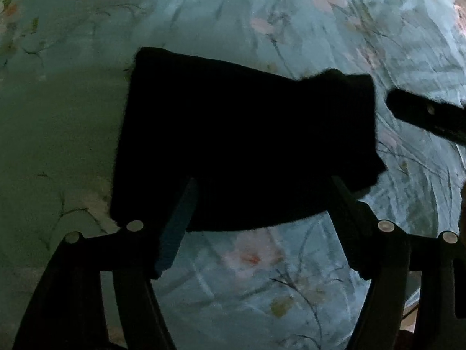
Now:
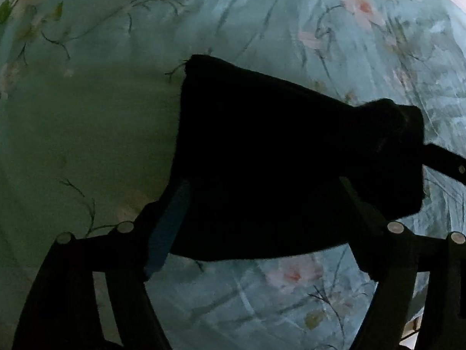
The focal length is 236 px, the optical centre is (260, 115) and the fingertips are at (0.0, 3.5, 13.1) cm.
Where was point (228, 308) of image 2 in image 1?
[186, 290]
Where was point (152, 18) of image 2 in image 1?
[112, 23]
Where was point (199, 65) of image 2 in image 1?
[146, 56]
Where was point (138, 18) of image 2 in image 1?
[101, 23]
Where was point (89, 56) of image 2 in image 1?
[60, 61]
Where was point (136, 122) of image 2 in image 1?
[98, 115]
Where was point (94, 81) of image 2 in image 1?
[63, 82]
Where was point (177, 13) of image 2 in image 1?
[134, 16]
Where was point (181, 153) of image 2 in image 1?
[132, 138]
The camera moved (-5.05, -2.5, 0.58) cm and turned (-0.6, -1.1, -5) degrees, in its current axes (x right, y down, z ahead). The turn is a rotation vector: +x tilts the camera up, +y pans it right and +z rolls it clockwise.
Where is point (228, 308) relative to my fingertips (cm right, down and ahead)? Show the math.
Match in image 1: (186, 290)
Lens distortion: too large to triangulate
Depth by eye ≈ 16.8 cm
Right of the camera ≈ -3.1 cm
Down from the camera ≈ 18.3 cm
Offset = (right, down, depth) - fingertips = (-3.1, 18.3, 16.8) - (0.0, 3.5, 13.1) = (-3.1, 14.8, 3.7) cm
Is that point where the fingertips would close? no
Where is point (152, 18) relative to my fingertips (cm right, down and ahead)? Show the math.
Match in image 1: (112, 23)
Lens distortion: too large to triangulate
Depth by eye ≈ 25.3 cm
Right of the camera ≈ -13.5 cm
Down from the camera ≈ -12.0 cm
Offset = (right, down, depth) - fingertips = (-13.5, -12.0, 25.3) - (0.0, 3.5, 13.1) = (-13.5, -15.5, 12.2) cm
Is that point where the fingertips would close? no
